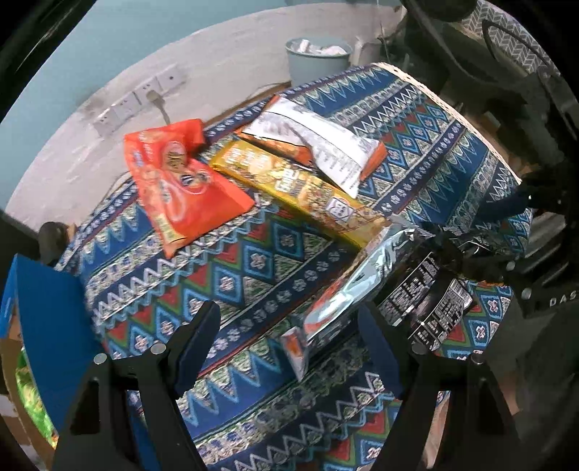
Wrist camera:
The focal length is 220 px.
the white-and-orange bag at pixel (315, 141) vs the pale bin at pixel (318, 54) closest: white-and-orange bag
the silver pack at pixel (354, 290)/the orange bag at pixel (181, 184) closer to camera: silver pack
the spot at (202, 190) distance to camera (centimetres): 19.5
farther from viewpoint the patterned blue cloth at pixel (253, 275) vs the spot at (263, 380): patterned blue cloth at pixel (253, 275)
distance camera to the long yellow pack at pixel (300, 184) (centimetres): 20.1
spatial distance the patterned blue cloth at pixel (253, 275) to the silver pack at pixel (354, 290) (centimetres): 9.7
